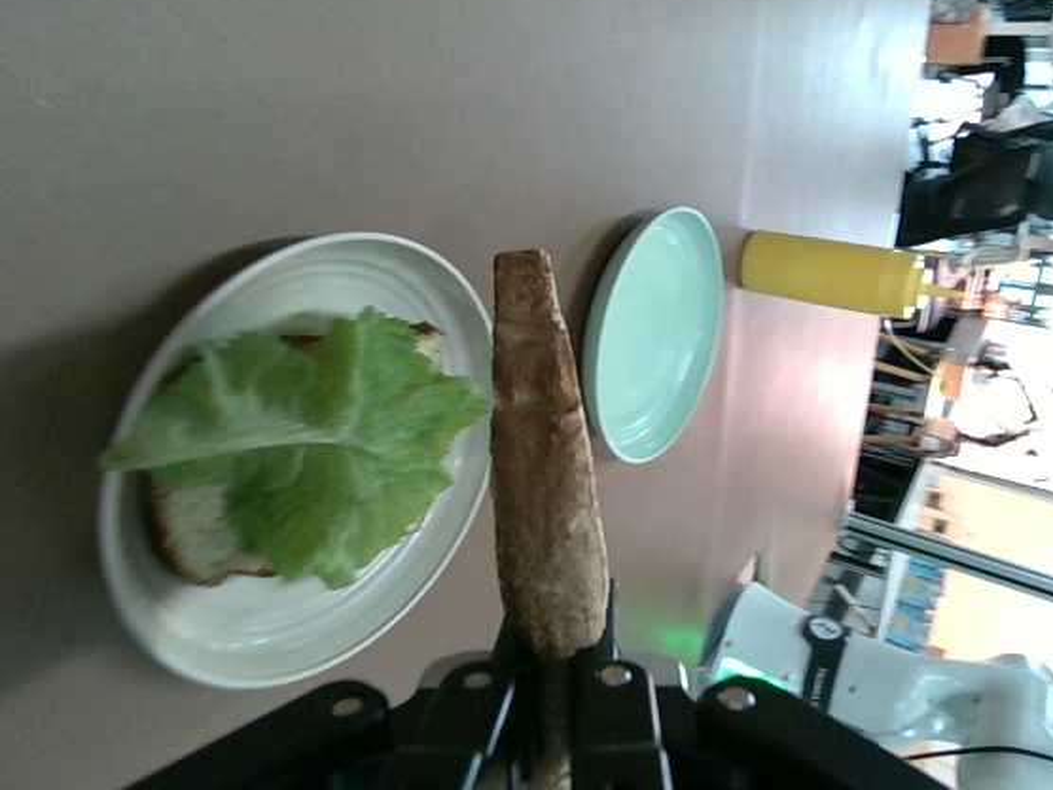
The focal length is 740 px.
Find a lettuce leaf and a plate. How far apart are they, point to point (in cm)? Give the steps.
Lettuce leaf: at (326, 440), depth ≈ 28.8 cm
Plate: at (658, 296), depth ≈ 59.2 cm
Offset across the image ≈ 16.7 cm
Depth offset = 59.2 − 28.8 = 30.4 cm
Total distance = √(offset across the image² + depth offset²) = √(16.7² + 30.4²) = 34.7 cm
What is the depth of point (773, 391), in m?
0.940
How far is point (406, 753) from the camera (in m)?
0.092
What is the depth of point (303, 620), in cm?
33.3
